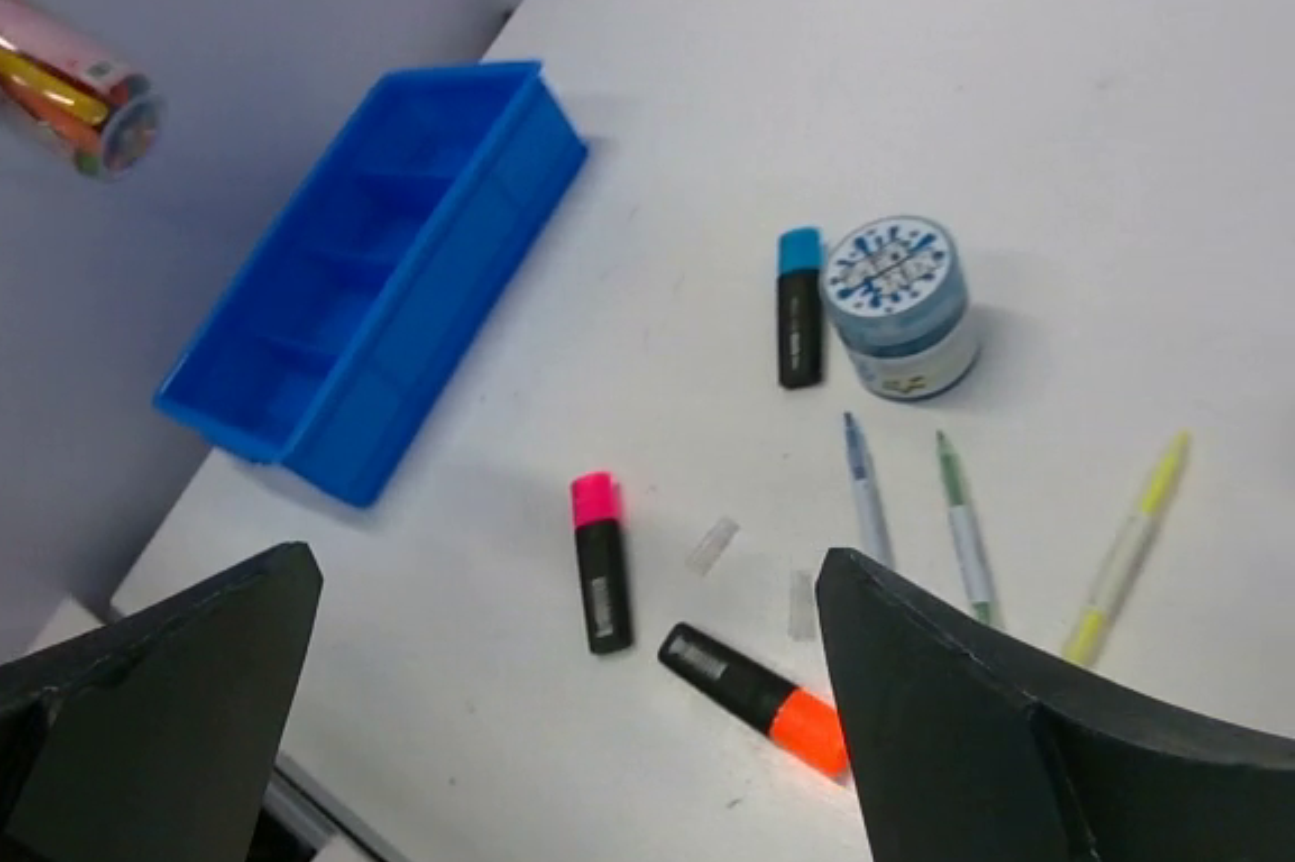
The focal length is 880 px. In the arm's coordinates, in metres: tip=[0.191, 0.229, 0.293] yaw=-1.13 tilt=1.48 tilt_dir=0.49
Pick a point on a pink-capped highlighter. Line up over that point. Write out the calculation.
Pink-capped highlighter: pixel (602, 562)
Going straight down, the gripper lands at: (933, 846)
Gap right in the picture ≈ -0.140 m
Gap up in the picture ≈ 0.152 m
Picture right, in the arm's axes = (cos(yaw), sin(yaw)) = (cos(-1.13), sin(-1.13)) = (0.427, -0.904)
Picture up, in the arm's axes = (-sin(yaw), cos(yaw)) = (0.904, 0.427)
Move = gap right × picture right + gap up × picture up = -0.140 × (0.427, -0.904) + 0.152 × (0.904, 0.427) = (0.078, 0.191) m
New position = tip + move = (0.191, 0.229) + (0.078, 0.191) = (0.269, 0.420) m
Length of the move = √(0.078² + 0.191²) = 0.206 m
Lined up before moving (within 0.02 m)? 0.206 ≥ 0.02, so no
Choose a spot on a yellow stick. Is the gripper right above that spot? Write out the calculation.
Yellow stick: pixel (1127, 548)
Going straight down, the gripper lands at: (933, 846)
Gap right in the picture ≈ 0.102 m
Gap up in the picture ≈ 0.107 m
Picture right, in the arm's axes = (cos(yaw), sin(yaw)) = (cos(-1.13), sin(-1.13)) = (0.427, -0.904)
Picture up, in the arm's axes = (-sin(yaw), cos(yaw)) = (0.904, 0.427)
Move = gap right × picture right + gap up × picture up = 0.102 × (0.427, -0.904) + 0.107 × (0.904, 0.427) = (0.140, -0.047) m
New position = tip + move = (0.191, 0.229) + (0.140, -0.047) = (0.331, 0.182) m
Length of the move = √(0.140² + (-0.047)²) = 0.148 m
Lined up (within 0.02 m)? 0.148 ≥ 0.02, so no
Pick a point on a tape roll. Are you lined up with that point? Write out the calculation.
Tape roll: pixel (901, 306)
Going straight down, the gripper lands at: (933, 846)
Gap right in the picture ≈ 0.045 m (measured parallel to the ground, though from here the point appears left of the landing spot)
Gap up in the picture ≈ 0.214 m
Picture right, in the arm's axes = (cos(yaw), sin(yaw)) = (cos(-1.13), sin(-1.13)) = (0.427, -0.904)
Picture up, in the arm's axes = (-sin(yaw), cos(yaw)) = (0.904, 0.427)
Move = gap right × picture right + gap up × picture up = 0.045 × (0.427, -0.904) + 0.214 × (0.904, 0.427) = (0.213, 0.051) m
New position = tip + move = (0.191, 0.229) + (0.213, 0.051) = (0.404, 0.280) m
Length of the move = √(0.213² + 0.051²) = 0.219 m
Lined up (within 0.02 m)? 0.219 ≥ 0.02, so no
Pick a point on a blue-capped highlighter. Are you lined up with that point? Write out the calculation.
Blue-capped highlighter: pixel (800, 306)
Going straight down, the gripper lands at: (933, 846)
Gap right in the picture ≈ -0.012 m
Gap up in the picture ≈ 0.283 m
Picture right, in the arm's axes = (cos(yaw), sin(yaw)) = (cos(-1.13), sin(-1.13)) = (0.427, -0.904)
Picture up, in the arm's axes = (-sin(yaw), cos(yaw)) = (0.904, 0.427)
Move = gap right × picture right + gap up × picture up = -0.012 × (0.427, -0.904) + 0.283 × (0.904, 0.427) = (0.251, 0.132) m
New position = tip + move = (0.191, 0.229) + (0.251, 0.132) = (0.442, 0.361) m
Length of the move = √(0.251² + 0.132²) = 0.284 m
Lined up (within 0.02 m)? 0.284 ≥ 0.02, so no
